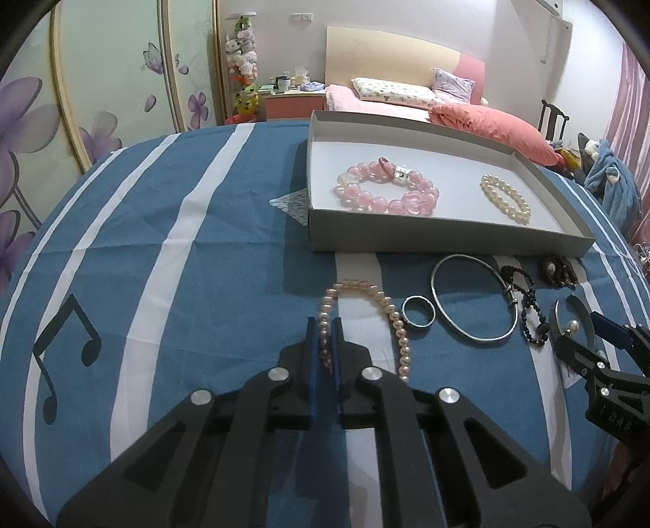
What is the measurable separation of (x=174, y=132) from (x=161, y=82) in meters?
0.34

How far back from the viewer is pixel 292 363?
0.08 m

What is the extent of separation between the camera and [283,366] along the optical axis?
0.08 m

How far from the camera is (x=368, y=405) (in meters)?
0.06

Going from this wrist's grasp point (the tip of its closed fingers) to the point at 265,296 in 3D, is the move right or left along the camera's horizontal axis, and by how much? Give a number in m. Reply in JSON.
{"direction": "left", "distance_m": 0.033}

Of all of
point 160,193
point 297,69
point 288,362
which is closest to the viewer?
point 288,362

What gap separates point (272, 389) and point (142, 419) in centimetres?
9.4

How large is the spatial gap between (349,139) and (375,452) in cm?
30.3

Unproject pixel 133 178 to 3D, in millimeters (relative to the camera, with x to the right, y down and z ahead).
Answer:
(-236, -107, 229)

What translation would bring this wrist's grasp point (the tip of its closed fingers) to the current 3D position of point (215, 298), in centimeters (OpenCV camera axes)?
(-6.4, -1.5, 0.6)

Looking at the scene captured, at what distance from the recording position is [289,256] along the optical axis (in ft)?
0.52

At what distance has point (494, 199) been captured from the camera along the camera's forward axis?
0.21 m

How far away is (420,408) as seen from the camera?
61mm

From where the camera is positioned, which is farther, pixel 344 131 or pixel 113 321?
pixel 344 131

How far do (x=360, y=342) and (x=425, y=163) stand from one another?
22.4 centimetres

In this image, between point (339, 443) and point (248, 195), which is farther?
point (248, 195)

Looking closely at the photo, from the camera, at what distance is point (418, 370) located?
0.12m

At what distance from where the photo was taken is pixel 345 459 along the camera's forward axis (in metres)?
0.09

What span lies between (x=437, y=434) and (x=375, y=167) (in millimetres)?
213

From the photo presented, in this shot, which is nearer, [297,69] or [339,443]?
[339,443]

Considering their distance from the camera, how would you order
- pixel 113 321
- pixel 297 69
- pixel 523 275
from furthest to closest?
pixel 297 69
pixel 523 275
pixel 113 321

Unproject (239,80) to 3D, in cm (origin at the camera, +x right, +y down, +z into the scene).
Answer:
(-65.4, -143.0, 146.1)

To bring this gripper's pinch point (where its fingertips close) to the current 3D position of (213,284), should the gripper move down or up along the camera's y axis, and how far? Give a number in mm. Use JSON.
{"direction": "up", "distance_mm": 23}

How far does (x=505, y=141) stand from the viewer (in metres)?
0.88

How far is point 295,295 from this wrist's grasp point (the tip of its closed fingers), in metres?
0.03

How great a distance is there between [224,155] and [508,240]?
0.29 meters

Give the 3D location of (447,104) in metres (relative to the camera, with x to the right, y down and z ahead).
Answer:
(0.696, -0.912, 1.074)
